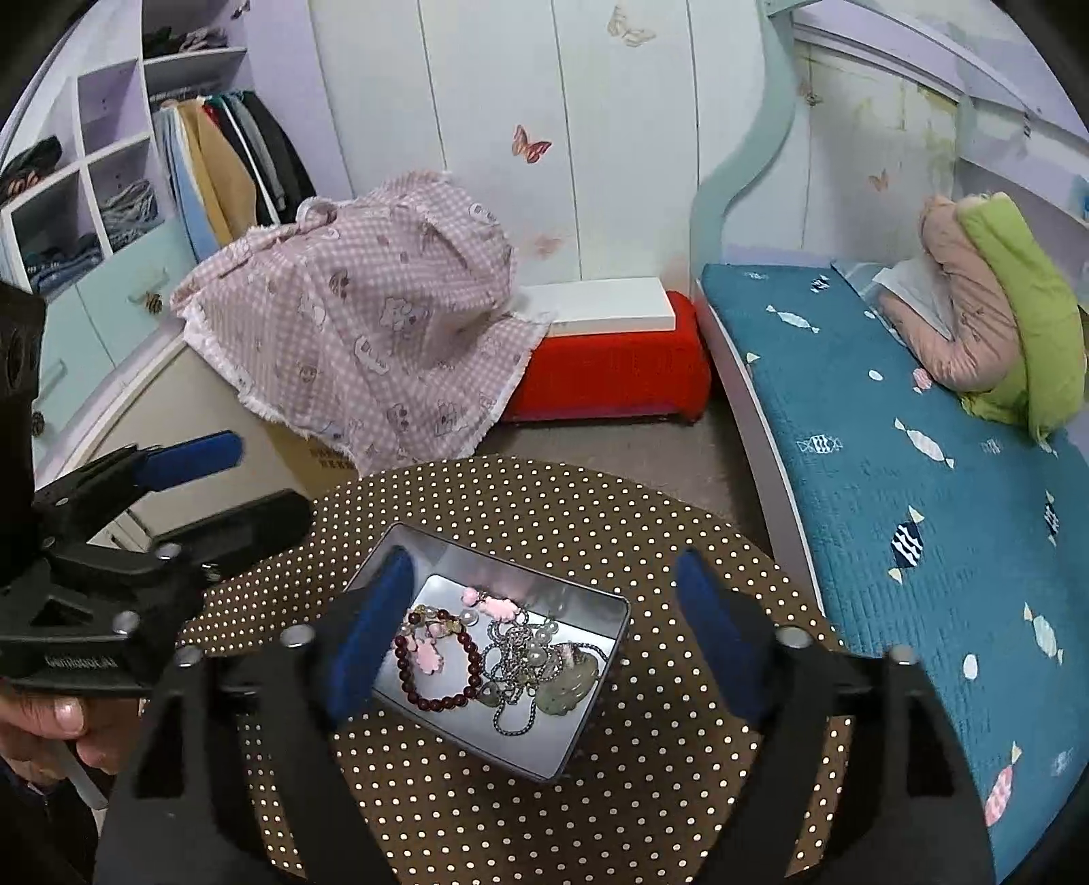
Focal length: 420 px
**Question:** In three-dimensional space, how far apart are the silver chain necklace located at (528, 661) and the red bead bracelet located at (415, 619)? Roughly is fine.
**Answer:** Around 8 centimetres.

